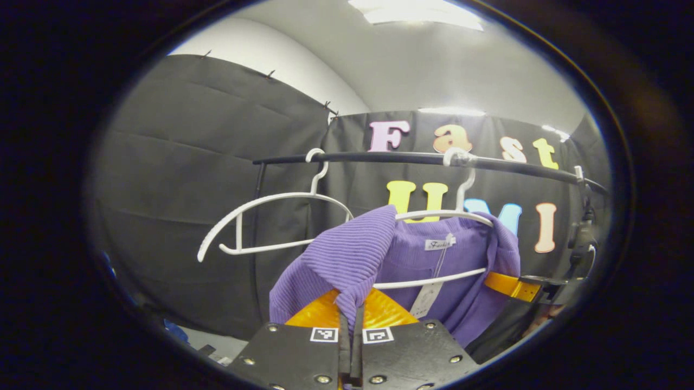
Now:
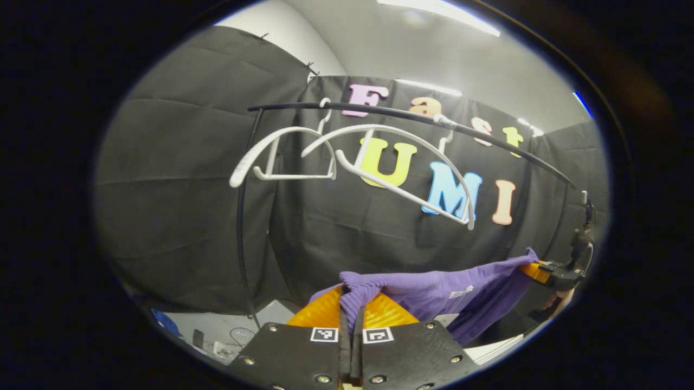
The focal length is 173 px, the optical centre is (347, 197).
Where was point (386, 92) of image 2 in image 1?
[407, 126]
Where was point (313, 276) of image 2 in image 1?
hidden
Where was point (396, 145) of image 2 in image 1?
[425, 186]
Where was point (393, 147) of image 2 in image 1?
[422, 189]
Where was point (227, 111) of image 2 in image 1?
[249, 158]
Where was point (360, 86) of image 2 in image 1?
[380, 123]
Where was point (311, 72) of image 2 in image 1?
[330, 113]
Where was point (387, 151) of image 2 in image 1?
[416, 194]
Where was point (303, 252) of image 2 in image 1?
hidden
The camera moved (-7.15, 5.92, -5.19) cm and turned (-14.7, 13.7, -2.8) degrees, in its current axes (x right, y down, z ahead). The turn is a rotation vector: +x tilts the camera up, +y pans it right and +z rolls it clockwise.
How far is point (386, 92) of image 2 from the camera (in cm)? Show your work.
In image 1: (407, 126)
Lens distortion: too large to triangulate
Depth by eye ~ 100.1 cm
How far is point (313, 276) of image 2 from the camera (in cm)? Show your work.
In image 1: hidden, so can't triangulate
Depth by eye ~ 96.9 cm
